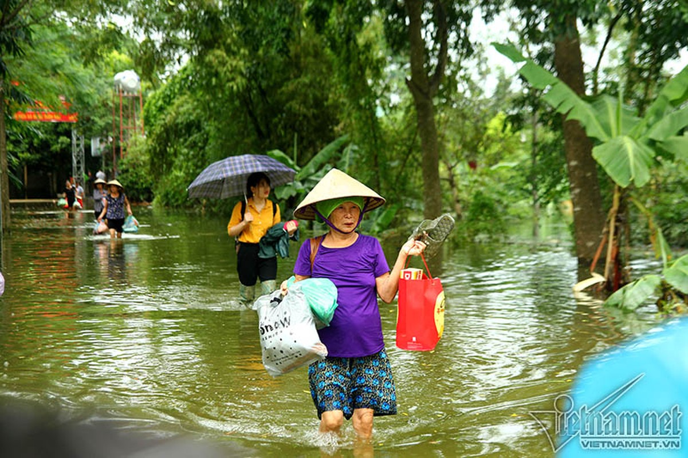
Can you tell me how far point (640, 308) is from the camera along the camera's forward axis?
10.2m

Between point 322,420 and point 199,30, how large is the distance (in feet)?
61.9

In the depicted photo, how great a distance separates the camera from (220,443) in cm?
516

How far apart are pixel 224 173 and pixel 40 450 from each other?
14.5ft

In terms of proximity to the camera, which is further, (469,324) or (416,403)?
(469,324)

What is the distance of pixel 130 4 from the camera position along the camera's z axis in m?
22.0

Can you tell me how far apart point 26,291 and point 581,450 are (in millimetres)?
10226

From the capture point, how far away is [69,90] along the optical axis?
2577cm

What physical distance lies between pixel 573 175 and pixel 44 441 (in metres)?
10.7

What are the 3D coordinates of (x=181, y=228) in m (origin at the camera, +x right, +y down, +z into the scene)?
(-5.39, -0.01, 28.45)

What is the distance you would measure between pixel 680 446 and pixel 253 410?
387 cm

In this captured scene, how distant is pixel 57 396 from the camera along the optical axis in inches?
245

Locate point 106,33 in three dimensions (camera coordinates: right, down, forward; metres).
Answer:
(-6.11, -5.04, 22.06)

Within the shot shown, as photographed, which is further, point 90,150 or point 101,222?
point 90,150

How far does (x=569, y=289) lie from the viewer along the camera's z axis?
1216 centimetres

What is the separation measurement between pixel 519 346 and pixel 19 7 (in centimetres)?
1331

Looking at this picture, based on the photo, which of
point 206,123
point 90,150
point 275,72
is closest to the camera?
point 275,72

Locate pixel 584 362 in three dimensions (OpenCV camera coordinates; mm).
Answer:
(2056, 1141, 7332)

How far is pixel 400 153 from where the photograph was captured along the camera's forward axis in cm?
2400

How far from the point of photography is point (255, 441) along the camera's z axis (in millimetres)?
5230

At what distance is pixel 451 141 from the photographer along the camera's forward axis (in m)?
27.8

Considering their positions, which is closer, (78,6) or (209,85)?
(78,6)

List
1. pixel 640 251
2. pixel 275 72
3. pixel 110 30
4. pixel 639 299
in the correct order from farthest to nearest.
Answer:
pixel 275 72 → pixel 110 30 → pixel 640 251 → pixel 639 299
